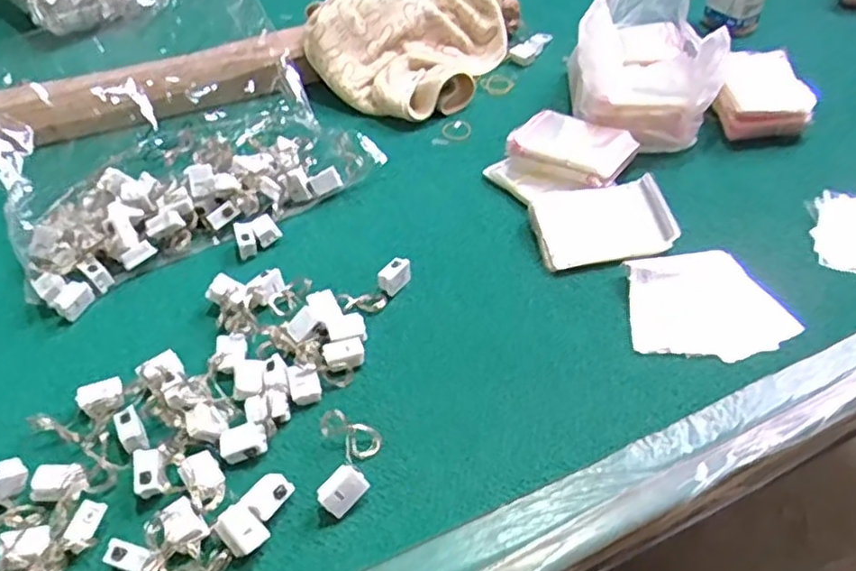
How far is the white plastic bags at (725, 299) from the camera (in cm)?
50.3
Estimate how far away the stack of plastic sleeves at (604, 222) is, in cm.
55.9
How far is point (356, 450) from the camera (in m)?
0.404
